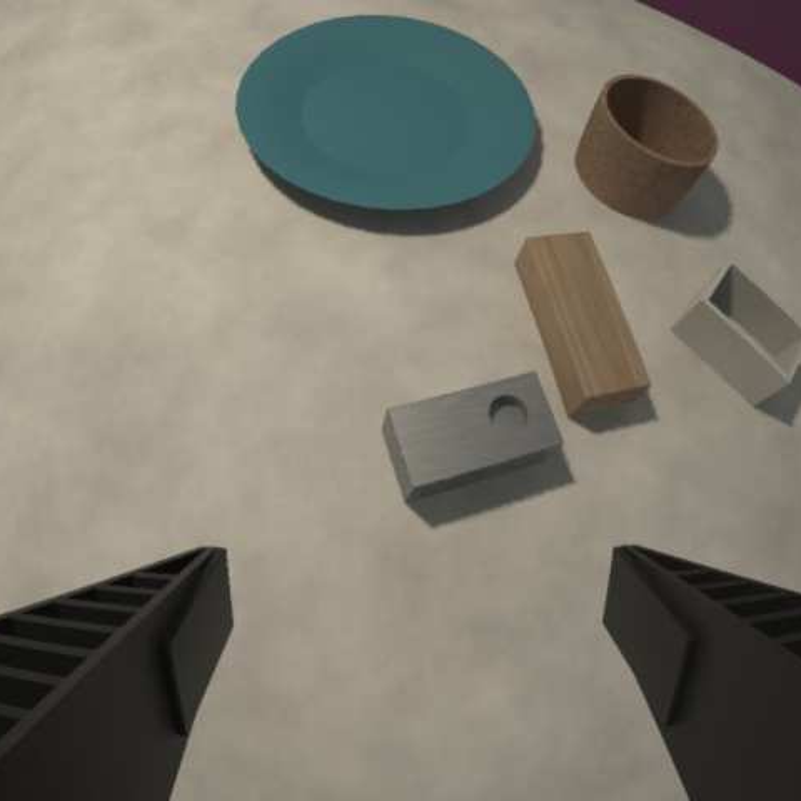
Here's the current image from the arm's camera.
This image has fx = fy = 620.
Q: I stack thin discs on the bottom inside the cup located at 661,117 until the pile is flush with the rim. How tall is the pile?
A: about 2.3 inches
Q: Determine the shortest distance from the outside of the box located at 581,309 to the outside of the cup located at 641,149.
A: about 2.2 inches
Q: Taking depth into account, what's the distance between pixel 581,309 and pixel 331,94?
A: about 9.3 inches
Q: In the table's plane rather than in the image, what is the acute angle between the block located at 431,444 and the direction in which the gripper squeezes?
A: about 17°
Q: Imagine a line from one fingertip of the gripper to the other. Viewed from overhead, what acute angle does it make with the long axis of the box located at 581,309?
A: about 77°
